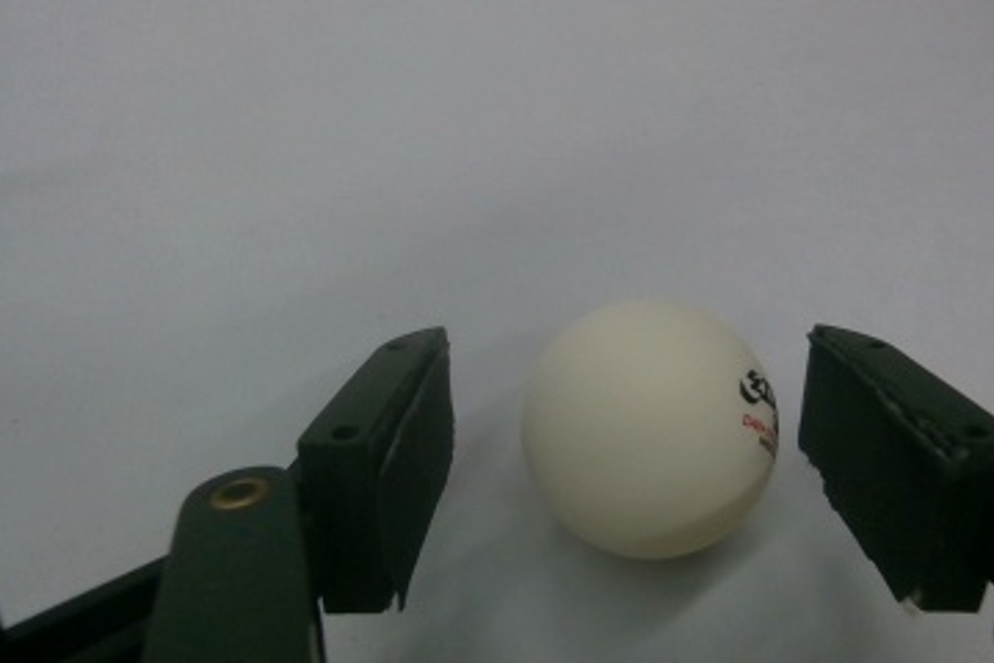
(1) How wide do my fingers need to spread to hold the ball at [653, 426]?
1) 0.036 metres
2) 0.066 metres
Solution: 1
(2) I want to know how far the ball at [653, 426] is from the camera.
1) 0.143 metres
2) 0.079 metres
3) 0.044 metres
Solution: 2
